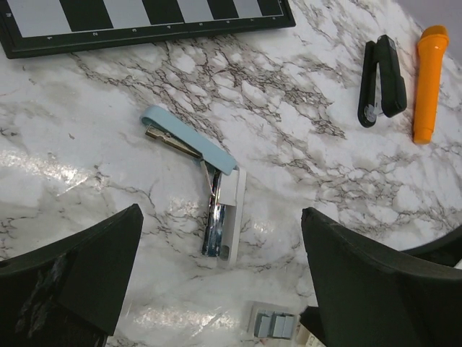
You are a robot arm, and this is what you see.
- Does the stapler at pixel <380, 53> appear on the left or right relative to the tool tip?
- Right
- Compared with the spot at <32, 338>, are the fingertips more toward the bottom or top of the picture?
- Top
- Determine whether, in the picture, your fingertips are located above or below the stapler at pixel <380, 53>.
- Below
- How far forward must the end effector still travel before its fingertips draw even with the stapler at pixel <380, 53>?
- 35.2 cm
